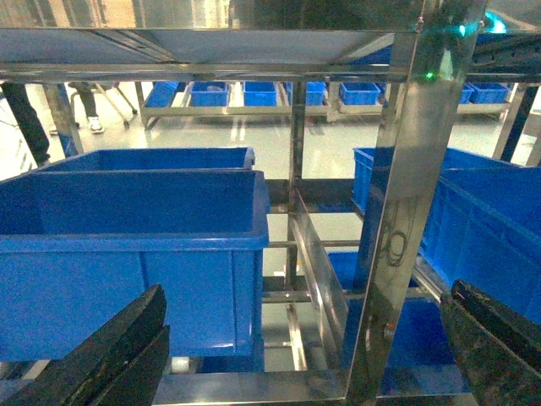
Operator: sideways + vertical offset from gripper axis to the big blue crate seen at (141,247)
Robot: Left by 6.0 inches, down by 5.8 inches
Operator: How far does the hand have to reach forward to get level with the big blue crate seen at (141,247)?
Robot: 8.6 inches
